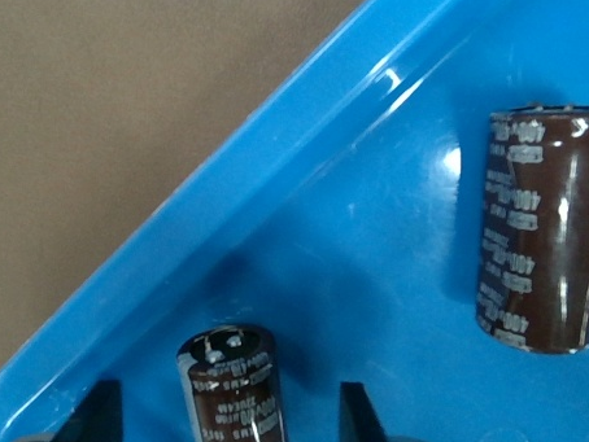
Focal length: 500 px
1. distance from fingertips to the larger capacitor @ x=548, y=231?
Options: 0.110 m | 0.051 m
0.110 m
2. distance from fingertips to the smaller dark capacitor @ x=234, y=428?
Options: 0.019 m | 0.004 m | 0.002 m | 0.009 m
0.019 m
